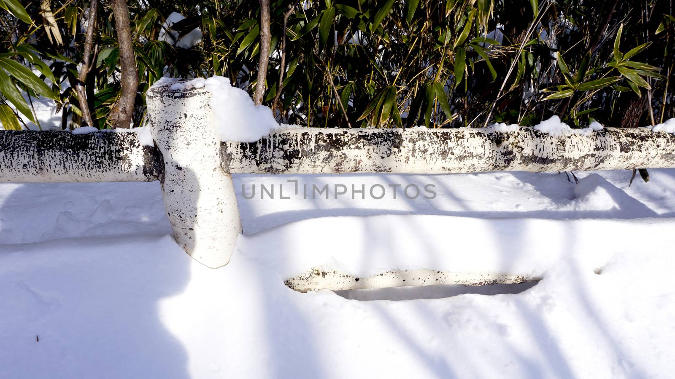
- the vertical birch post at pixel (194, 174) width estimate (metres): 0.15
- the bamboo leaf at pixel (598, 84) depth (from camera) (metres): 1.67
- the bamboo leaf at pixel (598, 84) est. width (metres): 0.03
